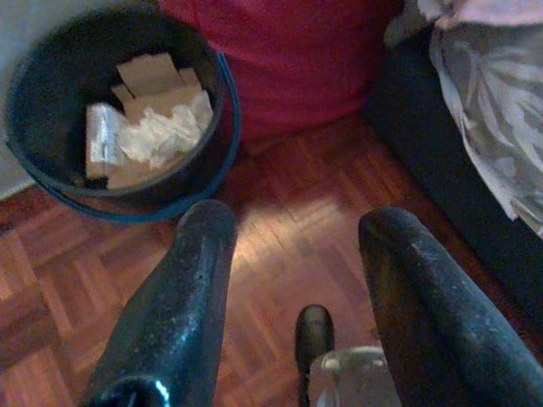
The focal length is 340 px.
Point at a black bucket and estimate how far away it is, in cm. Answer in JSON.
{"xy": [69, 74], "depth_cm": 54.2}
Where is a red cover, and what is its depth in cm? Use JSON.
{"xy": [306, 57], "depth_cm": 57.2}
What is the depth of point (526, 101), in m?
0.40
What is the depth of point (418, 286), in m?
0.07
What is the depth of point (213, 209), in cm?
9.0
